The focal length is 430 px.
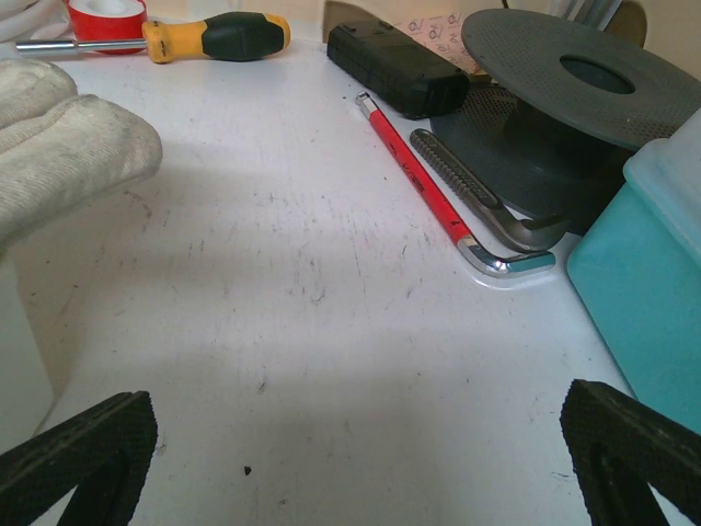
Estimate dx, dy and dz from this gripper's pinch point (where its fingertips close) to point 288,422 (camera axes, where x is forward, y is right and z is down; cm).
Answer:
(6.4, -2.3, 2.8)

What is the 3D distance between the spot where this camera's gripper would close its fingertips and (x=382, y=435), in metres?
0.08

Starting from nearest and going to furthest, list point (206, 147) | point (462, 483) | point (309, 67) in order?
point (462, 483) < point (206, 147) < point (309, 67)

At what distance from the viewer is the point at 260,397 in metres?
0.16

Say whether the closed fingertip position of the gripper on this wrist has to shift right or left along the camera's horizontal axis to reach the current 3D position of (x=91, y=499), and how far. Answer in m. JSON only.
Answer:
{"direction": "left", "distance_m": 0.050}

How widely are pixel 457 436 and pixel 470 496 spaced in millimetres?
22

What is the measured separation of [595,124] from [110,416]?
0.856ft

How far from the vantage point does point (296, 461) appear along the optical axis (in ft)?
0.50

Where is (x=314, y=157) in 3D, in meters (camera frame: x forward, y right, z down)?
(0.271, -0.021, -0.066)

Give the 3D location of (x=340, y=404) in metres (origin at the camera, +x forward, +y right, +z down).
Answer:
(0.169, -0.003, 0.057)

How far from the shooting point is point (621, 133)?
0.23 metres

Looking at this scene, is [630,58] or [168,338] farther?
[630,58]

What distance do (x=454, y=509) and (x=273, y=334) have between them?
0.315ft

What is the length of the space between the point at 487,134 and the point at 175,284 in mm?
255

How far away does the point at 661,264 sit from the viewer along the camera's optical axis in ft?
0.60

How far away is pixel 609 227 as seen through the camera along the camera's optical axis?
0.692ft

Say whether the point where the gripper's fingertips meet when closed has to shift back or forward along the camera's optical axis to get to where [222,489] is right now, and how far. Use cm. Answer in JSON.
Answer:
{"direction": "forward", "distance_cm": 4.5}

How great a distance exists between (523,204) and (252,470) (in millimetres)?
226

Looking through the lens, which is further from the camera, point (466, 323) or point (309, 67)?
point (309, 67)

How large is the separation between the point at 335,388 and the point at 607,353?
0.475 ft

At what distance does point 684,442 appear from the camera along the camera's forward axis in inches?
2.49

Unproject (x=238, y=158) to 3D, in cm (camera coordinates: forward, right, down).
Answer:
(25.4, -6.5, -6.1)

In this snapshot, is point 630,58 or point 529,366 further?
point 630,58

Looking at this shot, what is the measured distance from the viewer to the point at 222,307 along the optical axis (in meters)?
0.19

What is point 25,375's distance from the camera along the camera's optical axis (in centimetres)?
12.6

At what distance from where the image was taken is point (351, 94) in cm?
33.5

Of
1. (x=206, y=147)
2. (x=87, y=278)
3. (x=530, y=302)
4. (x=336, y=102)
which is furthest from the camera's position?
(x=336, y=102)
